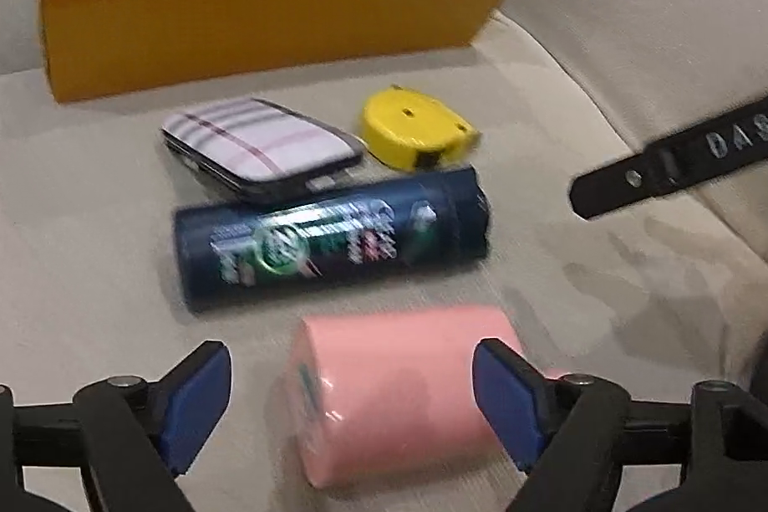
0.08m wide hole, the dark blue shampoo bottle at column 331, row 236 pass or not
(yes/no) Yes.
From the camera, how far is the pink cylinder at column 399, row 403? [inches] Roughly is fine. 7in, roughly.
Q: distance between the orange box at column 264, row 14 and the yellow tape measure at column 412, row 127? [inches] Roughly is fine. 4in
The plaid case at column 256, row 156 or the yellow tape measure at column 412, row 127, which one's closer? The plaid case.
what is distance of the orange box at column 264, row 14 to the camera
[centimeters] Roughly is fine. About 32cm from the camera.
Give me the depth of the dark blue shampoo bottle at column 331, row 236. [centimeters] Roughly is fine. The dark blue shampoo bottle at column 331, row 236 sits about 23cm away.
